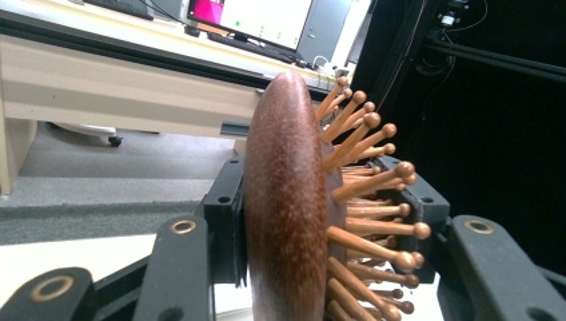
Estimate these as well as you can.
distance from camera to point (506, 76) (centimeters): 102
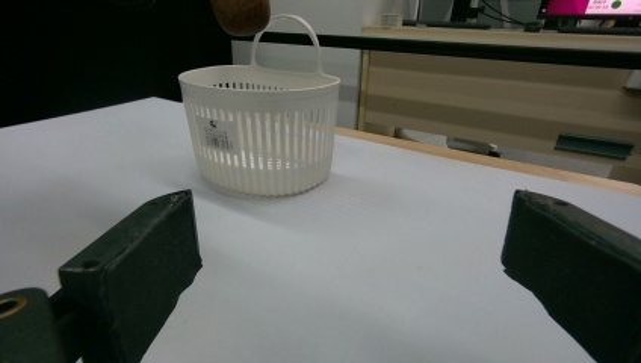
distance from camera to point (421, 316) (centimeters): 19
